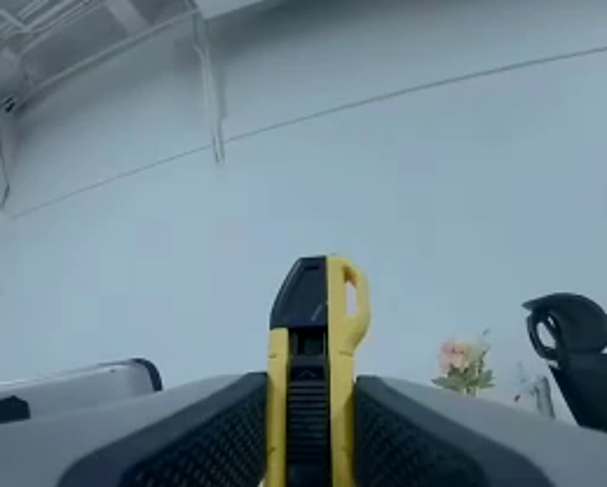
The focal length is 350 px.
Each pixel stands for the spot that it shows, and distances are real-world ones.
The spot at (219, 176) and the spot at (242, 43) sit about 0.9 m from each other.
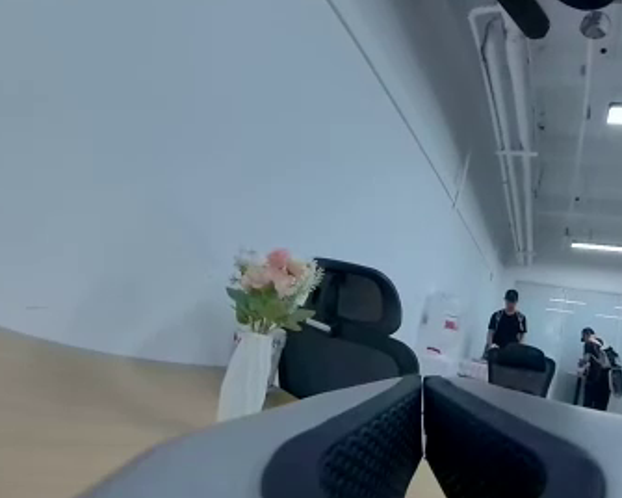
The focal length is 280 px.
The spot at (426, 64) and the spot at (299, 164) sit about 1.3 m from each other.
